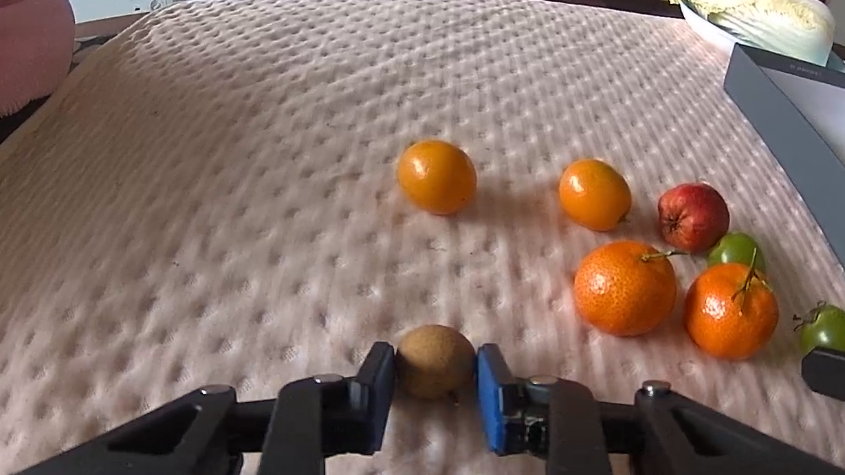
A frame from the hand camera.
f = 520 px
Prompt: To place the small fruit at (595, 198) at the horizontal centre of the image, should we move it left or right?
Response: left

Prompt: If the camera stays put, does the orange fruit at (626, 287) need to go right or left to end up horizontally centred?
Response: left

Prompt: Should the orange fruit at (626, 287) go down or up in the frame in order to reach the small fruit at (595, 198)?
Response: up

Prompt: Would the small fruit at (595, 198) turn out narrow enough for fingers spreading to 55 millimetres?
Response: yes

